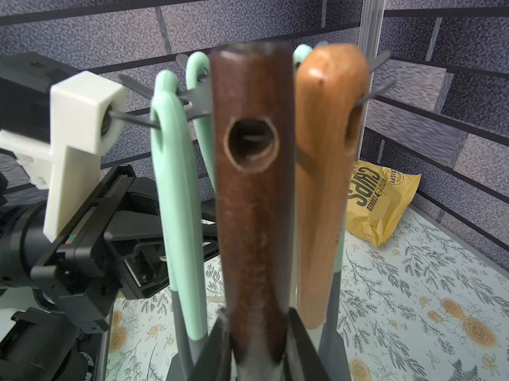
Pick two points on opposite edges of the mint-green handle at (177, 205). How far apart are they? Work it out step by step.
Real span ≈ 1.4 cm
Endpoints: (159, 208), (199, 202)
Span in the image = √((199 - 159)² + (208 - 202)²) = 40 px
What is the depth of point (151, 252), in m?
0.16
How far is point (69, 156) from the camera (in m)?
0.12
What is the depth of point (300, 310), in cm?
10.8
